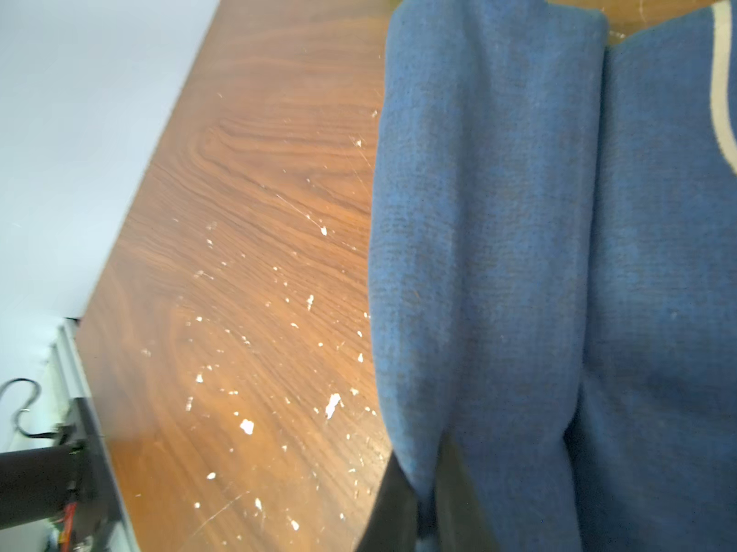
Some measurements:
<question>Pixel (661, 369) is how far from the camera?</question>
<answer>Approx. 94 mm</answer>
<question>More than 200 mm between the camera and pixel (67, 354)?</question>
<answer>Yes</answer>
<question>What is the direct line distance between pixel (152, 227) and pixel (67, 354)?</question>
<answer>Approx. 262 mm</answer>
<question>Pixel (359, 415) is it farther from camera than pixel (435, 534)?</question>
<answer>Yes</answer>
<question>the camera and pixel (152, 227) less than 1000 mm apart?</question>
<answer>Yes</answer>
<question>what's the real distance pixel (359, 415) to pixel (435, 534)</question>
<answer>Approx. 117 mm</answer>
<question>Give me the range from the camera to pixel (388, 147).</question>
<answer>Approx. 113 mm</answer>
